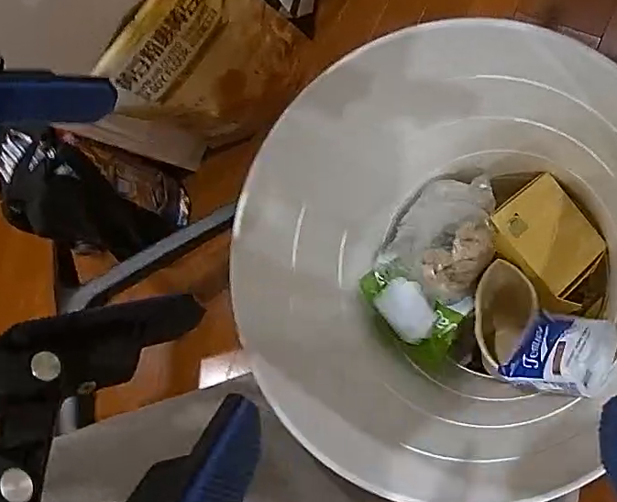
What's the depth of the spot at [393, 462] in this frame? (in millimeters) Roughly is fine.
319
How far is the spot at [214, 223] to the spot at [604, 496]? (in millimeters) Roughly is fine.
675
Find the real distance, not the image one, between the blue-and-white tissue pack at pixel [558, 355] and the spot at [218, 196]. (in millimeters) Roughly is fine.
732
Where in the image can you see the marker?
No marker in view.
